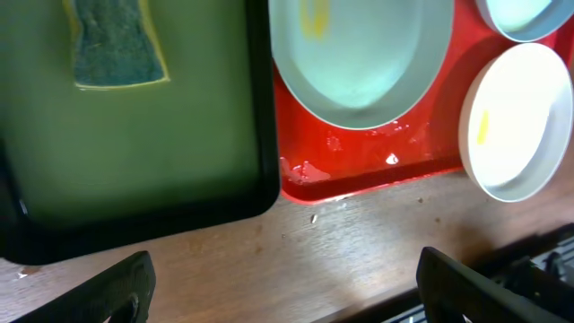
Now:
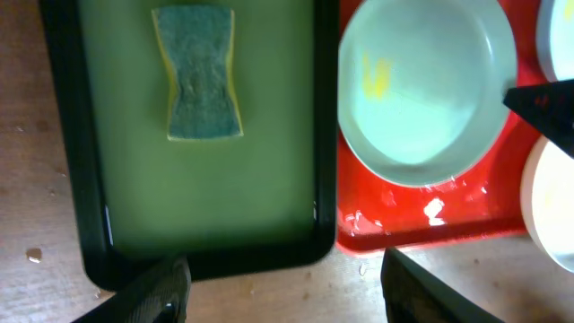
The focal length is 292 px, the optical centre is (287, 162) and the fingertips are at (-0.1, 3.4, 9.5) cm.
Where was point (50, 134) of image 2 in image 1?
out of view
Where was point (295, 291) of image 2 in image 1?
[247, 245]
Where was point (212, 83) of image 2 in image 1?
[120, 17]
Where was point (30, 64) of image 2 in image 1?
out of view
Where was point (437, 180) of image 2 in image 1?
[381, 123]
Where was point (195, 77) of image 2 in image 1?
[98, 9]
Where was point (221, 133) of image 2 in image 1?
[140, 78]
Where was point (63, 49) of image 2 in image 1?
out of view
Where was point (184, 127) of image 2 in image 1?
[93, 72]
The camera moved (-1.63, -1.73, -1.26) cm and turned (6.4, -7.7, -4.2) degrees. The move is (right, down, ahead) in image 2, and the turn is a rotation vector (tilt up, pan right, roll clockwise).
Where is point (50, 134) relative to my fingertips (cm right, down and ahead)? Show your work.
In image 1: out of view, so can't triangulate
Depth by eye ≈ 21.5 cm
Right of the camera ≈ -17.7 cm
Down from the camera ≈ -2.1 cm
From the fingertips = (right, down, depth) − fingertips = (-17.7, -2.1, 21.5) − (-0.1, 3.4, 9.5) = (-17.6, -5.5, 12.0) cm
Between the fingers? no
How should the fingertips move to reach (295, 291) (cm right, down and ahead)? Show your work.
In image 1: (247, 245)
Lens distortion: small
Corrected for the turn = (247, 245) rotated by (-6.4, 7.7, 4.2) degrees = (278, 279)
Shift in x = 278 − 295 = -17 px
Pixels from centre = 278 − 287 = -9 px
Depth = (focal length × move right − pixels from centre × move ahead) ÷ shift = (292 × (-1.63) − (-9) × (-1.26)) ÷ (-17) = (-475.96 − 11.34) ÷ (-17) = -487.3 ÷ (-17) = 28.7 cm
Right of the camera = (x − centre x) × depth ÷ focal length = (295 − 287) × 28.7 ÷ 292 = 0.8 cm
Down from the camera = (y − centre y) × depth ÷ focal length = (291 − 162) × 28.7 ÷ 292 = 12.7 cm
From the fingertips = (right, down, depth) − fingertips = (0.8, 12.7, 28.7) − (-0.1, 3.4, 9.5) = (0.9, 9.3, 19.2) cm
Between the fingers? no
